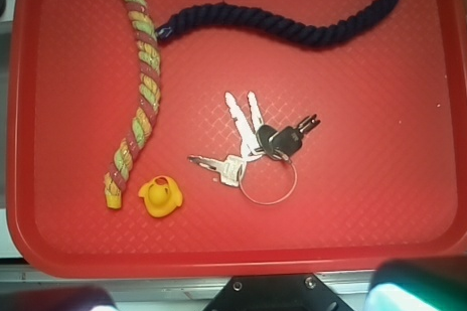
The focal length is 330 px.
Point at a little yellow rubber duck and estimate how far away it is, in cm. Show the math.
Location: (160, 197)
Edges: (152, 180), (171, 213)
Size in pixels = sqrt((171 - 152)^2 + (213 - 180)^2) = 38 px
True size ≈ 3.3 cm
Distance from the camera = focal length * true size / size in pixels = 330 * 3.3 / 38 = 28.7 cm
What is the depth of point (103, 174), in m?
0.29
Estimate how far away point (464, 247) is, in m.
0.28
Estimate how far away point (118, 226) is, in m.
0.29
